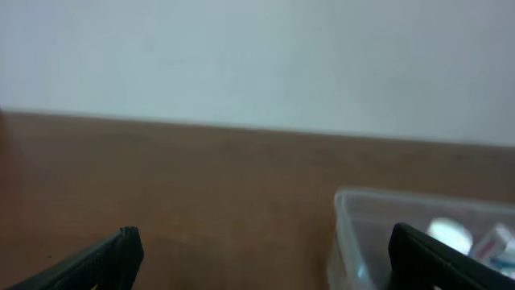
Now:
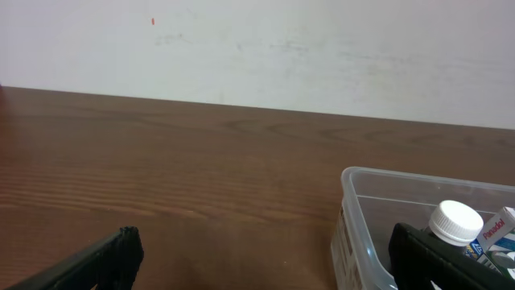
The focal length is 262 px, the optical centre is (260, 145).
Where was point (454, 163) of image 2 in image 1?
[447, 182]
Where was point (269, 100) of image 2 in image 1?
[265, 121]
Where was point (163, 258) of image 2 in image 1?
[159, 283]
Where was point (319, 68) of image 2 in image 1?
[312, 90]
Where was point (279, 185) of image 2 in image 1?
[275, 207]
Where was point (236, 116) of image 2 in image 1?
[233, 137]
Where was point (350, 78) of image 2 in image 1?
[343, 100]
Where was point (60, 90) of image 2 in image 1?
[60, 113]
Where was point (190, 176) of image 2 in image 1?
[186, 198]
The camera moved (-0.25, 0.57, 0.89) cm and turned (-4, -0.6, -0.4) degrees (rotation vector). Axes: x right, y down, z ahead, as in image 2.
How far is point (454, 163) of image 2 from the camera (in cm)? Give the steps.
Match in image 1: (447, 182)
Lens distortion: small
With the camera's turn undone = (447, 182) rotated by (4, 0.6, 0.4) degrees = (450, 165)
Disparity in x = 450 - 454 = -4 px, too small to triangulate
Depth by eye ≈ 49.3 cm
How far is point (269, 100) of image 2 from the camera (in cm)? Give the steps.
Match in image 1: (265, 121)
Lens distortion: small
With the camera's turn undone = (265, 121) rotated by (4, 0.6, 0.4) degrees = (268, 102)
Disparity in y = 102 - 100 = 2 px, too small to triangulate
Depth by eye ≈ 60.8 cm
